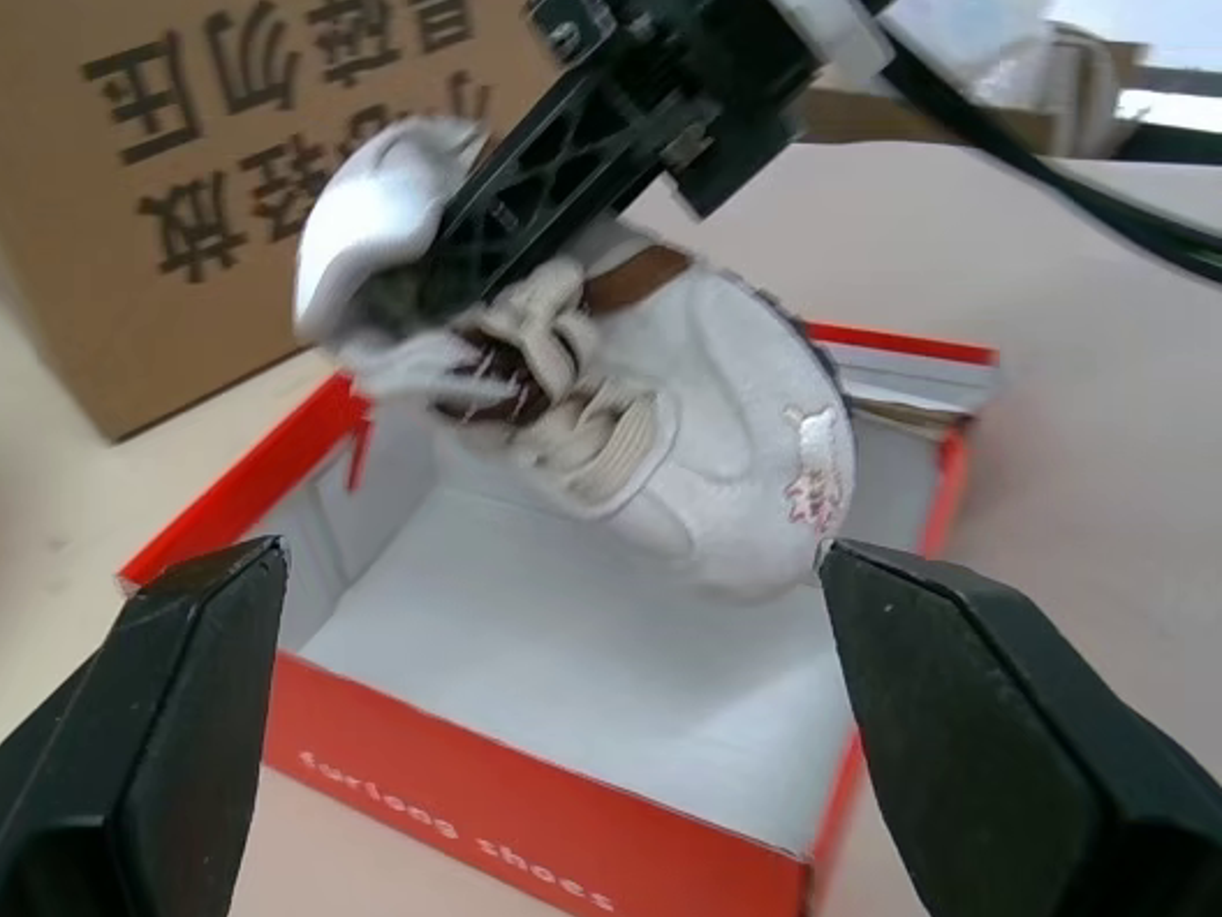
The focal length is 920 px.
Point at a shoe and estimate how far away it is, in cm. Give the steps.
Pixel: (649, 390)
Edges: (317, 208), (848, 506)
Size in pixels = sqrt((848 - 317)^2 + (506 - 208)^2) = 609 px
Physical size: about 13.6 cm
Distance from the camera = focal length * physical size / size in pixels = 920 * 13.6 / 609 = 20.5 cm
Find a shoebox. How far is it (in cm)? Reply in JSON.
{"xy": [623, 742], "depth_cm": 27.4}
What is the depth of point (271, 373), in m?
0.479
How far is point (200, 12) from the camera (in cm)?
39.3
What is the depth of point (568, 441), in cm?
20.7
